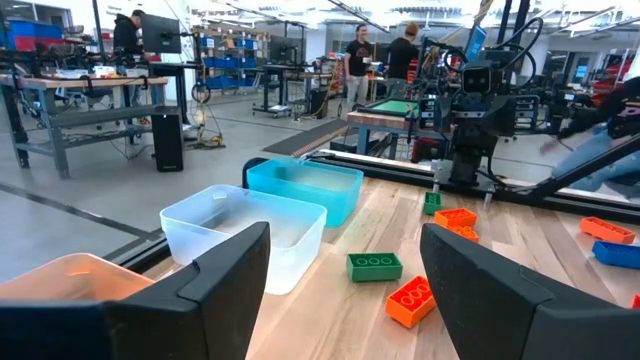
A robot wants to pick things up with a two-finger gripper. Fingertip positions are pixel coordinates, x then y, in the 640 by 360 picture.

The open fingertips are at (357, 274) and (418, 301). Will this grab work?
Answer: No

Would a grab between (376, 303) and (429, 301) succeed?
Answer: Yes

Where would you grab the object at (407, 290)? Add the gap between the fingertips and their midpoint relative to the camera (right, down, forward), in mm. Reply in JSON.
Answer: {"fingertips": [[381, 290], [447, 326]], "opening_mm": 79, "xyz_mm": [98, 135, 352]}

